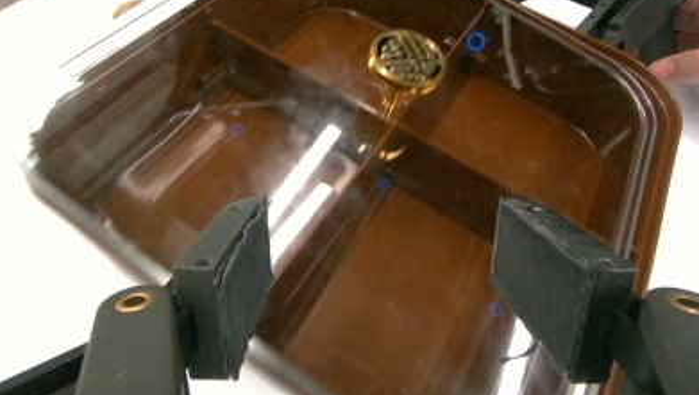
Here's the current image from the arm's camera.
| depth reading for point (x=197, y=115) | 0.242 m. |
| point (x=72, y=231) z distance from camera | 0.202 m. |
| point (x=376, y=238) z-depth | 0.216 m. |
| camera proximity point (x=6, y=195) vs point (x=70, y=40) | Point (x=6, y=195). |
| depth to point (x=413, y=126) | 0.234 m. |
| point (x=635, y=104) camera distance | 0.221 m. |
